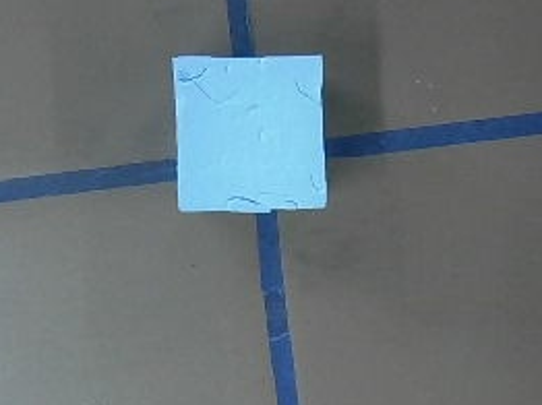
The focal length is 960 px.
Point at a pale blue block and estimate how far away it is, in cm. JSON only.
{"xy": [247, 112], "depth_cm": 37.9}
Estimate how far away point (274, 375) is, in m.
0.459
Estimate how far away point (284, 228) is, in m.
0.446
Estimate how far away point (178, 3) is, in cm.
42.6
